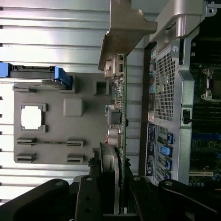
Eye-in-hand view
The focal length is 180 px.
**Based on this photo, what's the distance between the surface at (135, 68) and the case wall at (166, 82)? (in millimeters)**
Somewhere around 120 mm.

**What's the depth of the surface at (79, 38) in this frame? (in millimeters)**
The depth is 403 mm.

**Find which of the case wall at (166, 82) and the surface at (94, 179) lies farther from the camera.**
That's the case wall at (166, 82).

